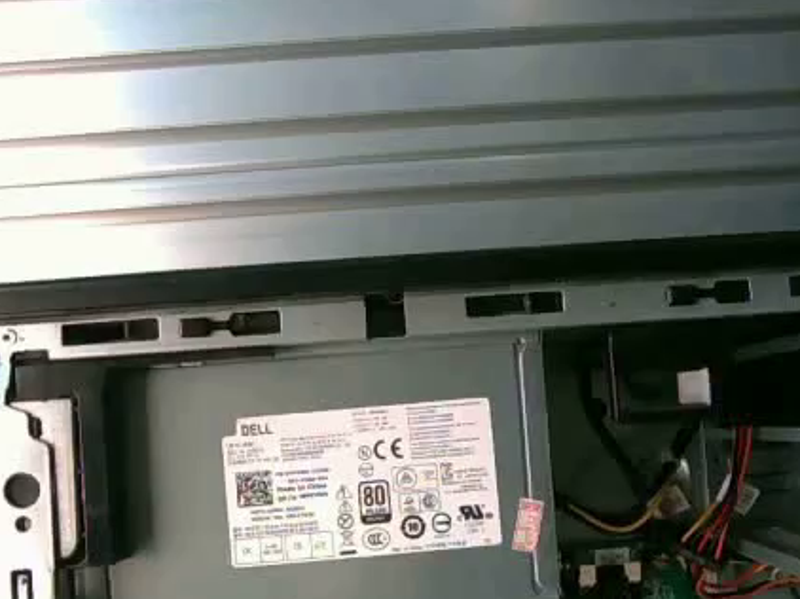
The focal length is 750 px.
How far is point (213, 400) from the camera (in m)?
0.215
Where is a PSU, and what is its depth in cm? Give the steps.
Pixel: (327, 497)
Opposite edges: (126, 500), (549, 469)
Span in pixels = sqrt((549 - 126)^2 + (500 - 469)^2) = 424 px
Actual span: about 12.2 cm
Depth = focal length * actual span / span in pixels = 750 * 12.2 / 424 = 21.6 cm
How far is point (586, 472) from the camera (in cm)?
36.8
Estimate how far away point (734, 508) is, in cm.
32.9
